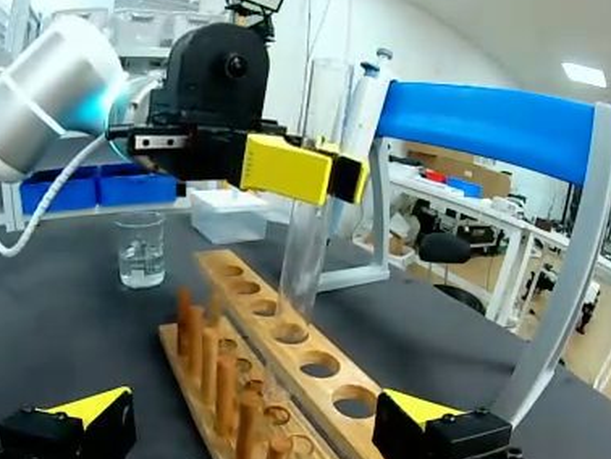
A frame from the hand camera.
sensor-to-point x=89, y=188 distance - 56.5 inches
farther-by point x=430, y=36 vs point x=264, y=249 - 105.9 inches
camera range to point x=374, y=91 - 13.3 inches
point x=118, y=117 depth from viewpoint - 9.7 inches
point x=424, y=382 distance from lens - 11.0 inches
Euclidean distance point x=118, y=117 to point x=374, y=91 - 9.8 inches
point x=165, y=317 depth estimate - 12.9 inches
